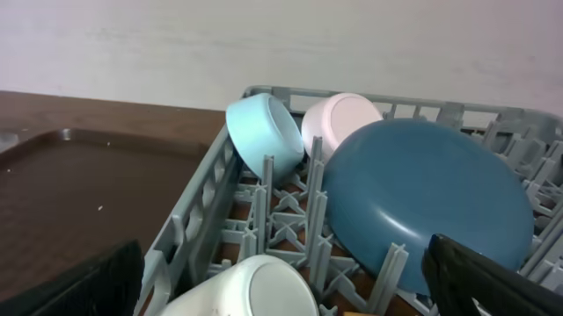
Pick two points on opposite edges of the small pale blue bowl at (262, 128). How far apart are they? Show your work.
Physical span ≈ 10.4 cm
Edges: (244, 99), (288, 173)
Span in the image = √((288 − 244)² + (173 − 99)²) = 86 px
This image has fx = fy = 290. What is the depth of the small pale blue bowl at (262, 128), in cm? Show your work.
Distance = focal length × physical span ÷ span in the image = 290 × 10.4 ÷ 86 = 35.1 cm
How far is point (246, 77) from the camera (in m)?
0.58
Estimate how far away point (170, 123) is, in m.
0.55
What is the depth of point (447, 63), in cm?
53.2
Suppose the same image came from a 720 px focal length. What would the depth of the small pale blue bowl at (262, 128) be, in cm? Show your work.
Distance = focal length × physical span ÷ span in the image = 720 × 10.4 ÷ 86 = 87.1 cm
